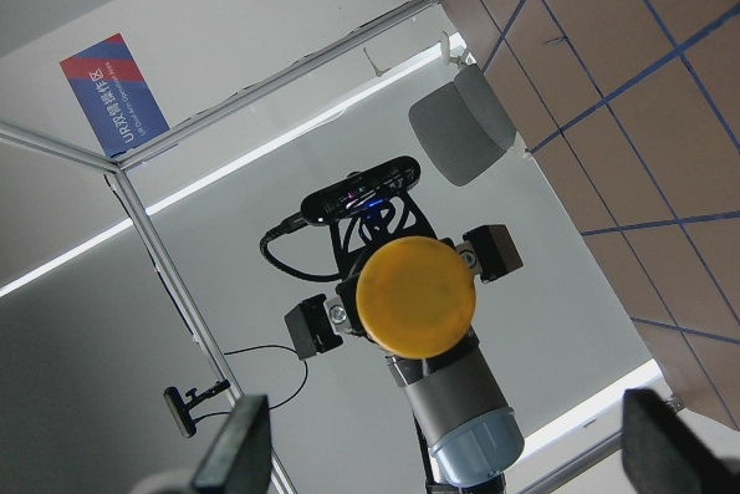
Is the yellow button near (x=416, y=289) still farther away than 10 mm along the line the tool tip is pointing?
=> Yes.
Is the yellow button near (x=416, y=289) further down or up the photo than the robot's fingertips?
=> Up.
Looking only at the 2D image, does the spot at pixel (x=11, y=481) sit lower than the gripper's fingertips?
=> Yes.
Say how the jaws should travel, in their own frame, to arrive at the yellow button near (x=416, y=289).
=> 7 mm to the left, 24 mm up and 32 mm forward.
